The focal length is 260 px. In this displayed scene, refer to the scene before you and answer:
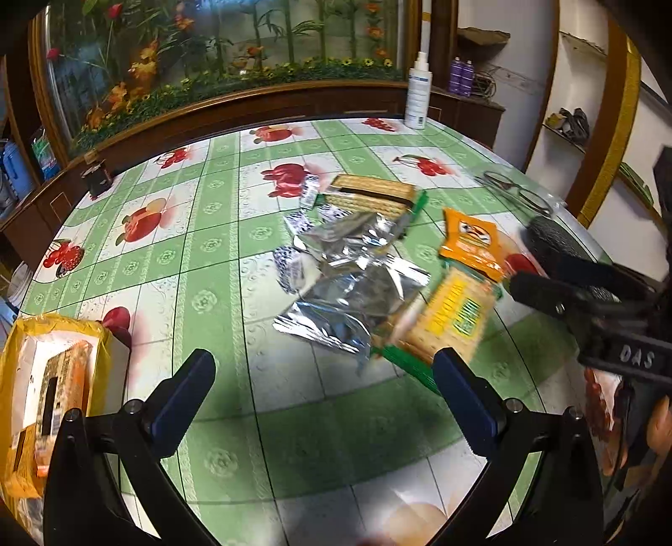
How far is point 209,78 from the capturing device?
0.80 m

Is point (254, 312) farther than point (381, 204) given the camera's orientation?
No

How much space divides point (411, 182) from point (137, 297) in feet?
1.12

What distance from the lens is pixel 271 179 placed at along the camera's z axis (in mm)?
314

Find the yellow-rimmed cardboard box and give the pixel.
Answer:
(25, 349)

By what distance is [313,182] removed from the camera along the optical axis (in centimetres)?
24.5

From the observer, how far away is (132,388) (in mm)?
146

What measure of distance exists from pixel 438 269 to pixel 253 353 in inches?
6.64

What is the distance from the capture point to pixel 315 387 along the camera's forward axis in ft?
0.51

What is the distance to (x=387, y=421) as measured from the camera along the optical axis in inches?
5.43

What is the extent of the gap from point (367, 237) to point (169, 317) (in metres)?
0.17

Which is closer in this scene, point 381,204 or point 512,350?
point 512,350

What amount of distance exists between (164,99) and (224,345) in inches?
47.11

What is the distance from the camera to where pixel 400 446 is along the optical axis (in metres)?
0.13

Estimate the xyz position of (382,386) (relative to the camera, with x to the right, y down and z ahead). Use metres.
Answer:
(0.039, 0.071, 0.153)

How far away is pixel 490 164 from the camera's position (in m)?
0.31

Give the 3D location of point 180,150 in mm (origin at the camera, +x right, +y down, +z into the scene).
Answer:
(-279, -245, 411)

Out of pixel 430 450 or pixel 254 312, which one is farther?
pixel 254 312
